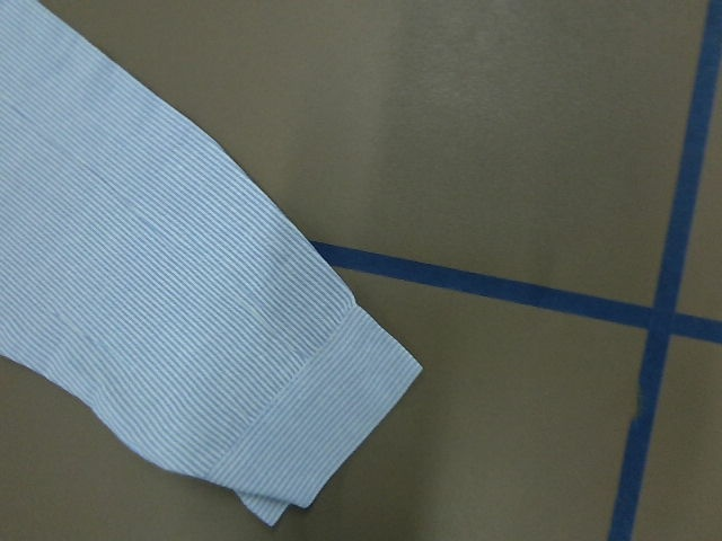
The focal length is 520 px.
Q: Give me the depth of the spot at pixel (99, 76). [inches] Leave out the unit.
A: 10.3
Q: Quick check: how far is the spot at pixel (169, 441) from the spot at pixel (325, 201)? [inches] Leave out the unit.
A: 5.3
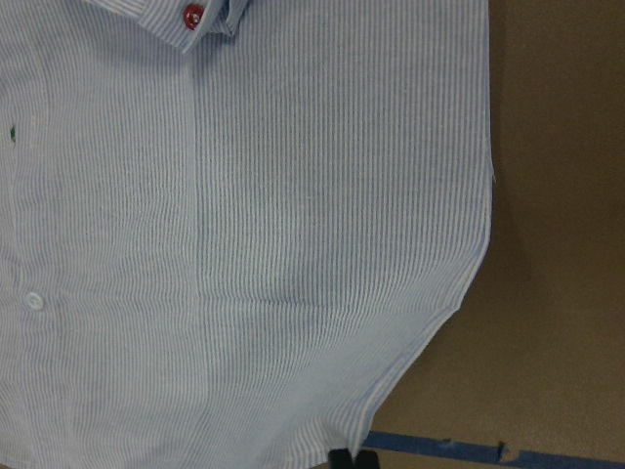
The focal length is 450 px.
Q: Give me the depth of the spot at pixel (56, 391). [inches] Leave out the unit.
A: 11.6
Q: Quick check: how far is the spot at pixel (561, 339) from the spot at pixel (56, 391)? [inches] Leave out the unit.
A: 11.9
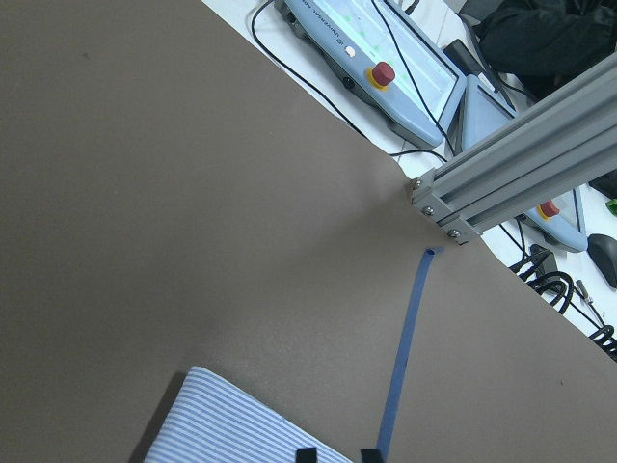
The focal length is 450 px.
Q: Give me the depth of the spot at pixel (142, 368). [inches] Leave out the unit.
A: 8.4
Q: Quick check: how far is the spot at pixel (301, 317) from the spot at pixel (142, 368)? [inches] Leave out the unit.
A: 3.9
